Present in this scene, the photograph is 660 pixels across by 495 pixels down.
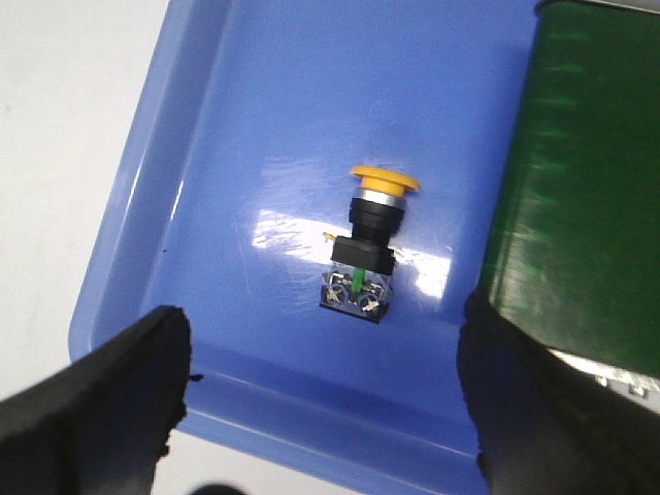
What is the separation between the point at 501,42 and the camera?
28.9 cm

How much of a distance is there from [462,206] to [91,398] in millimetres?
238

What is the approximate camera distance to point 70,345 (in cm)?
27.1

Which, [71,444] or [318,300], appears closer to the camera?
[71,444]

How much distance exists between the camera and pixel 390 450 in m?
0.266

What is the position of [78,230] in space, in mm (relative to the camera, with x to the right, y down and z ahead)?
(-152, 4, 307)

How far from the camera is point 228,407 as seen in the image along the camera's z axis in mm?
270

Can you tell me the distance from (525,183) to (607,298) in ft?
0.187

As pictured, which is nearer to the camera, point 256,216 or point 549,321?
point 549,321

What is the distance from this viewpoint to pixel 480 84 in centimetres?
28.8

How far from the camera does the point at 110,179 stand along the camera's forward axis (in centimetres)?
30.8

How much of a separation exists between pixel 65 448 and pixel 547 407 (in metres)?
0.069

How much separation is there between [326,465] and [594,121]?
20.2 cm

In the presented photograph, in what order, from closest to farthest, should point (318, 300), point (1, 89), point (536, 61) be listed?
point (536, 61) → point (318, 300) → point (1, 89)

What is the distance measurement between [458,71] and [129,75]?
7.82 inches

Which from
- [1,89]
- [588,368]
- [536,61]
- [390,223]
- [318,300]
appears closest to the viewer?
[588,368]

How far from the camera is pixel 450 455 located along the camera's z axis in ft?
0.888

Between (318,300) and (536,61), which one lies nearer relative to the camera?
(536,61)

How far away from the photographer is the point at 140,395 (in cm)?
8.9

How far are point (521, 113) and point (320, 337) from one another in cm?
15.6

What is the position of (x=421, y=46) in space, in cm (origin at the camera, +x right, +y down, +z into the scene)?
(5.2, -10.3, 29.5)

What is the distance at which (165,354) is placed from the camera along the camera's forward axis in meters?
0.100

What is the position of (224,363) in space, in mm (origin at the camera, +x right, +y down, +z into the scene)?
(-61, 80, 291)
